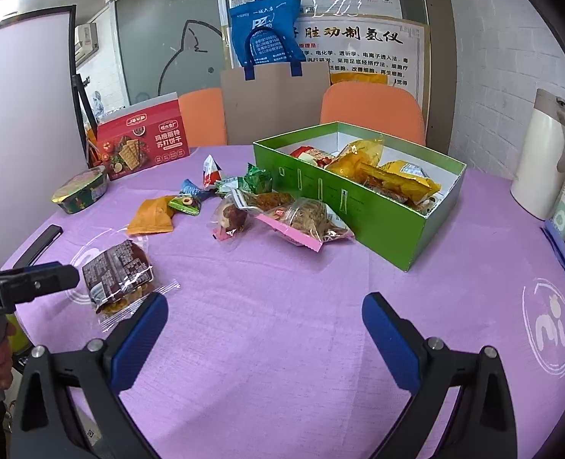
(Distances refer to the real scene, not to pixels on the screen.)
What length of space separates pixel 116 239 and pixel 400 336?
0.356 metres

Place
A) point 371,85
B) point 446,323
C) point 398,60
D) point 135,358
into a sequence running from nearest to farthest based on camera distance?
1. point 135,358
2. point 446,323
3. point 371,85
4. point 398,60

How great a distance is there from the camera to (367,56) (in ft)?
2.489

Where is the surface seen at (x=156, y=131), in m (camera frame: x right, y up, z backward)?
(-0.296, 0.235, -0.464)

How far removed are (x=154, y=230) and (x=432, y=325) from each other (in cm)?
34.2

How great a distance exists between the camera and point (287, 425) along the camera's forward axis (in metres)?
0.116

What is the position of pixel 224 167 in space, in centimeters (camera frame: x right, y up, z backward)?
(-11.4, 12.4, -44.6)

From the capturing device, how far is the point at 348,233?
0.245 meters

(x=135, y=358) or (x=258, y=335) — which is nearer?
(x=135, y=358)

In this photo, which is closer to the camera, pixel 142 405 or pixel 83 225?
pixel 142 405

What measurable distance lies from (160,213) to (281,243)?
17.2 centimetres

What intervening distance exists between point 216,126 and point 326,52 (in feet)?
1.952

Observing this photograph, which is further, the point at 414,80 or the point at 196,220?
the point at 414,80

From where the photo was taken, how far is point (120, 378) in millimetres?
52

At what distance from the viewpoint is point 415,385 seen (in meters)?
0.056

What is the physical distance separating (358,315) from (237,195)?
6.92 inches

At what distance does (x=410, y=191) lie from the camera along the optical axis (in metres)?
0.235

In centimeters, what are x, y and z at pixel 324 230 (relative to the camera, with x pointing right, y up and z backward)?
(4.3, -0.1, -24.1)

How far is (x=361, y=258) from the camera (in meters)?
0.235

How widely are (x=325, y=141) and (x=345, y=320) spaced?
1.195 ft

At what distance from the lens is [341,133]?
44.5cm

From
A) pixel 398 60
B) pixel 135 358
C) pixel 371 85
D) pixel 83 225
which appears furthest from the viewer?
pixel 398 60

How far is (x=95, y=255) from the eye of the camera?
256 millimetres
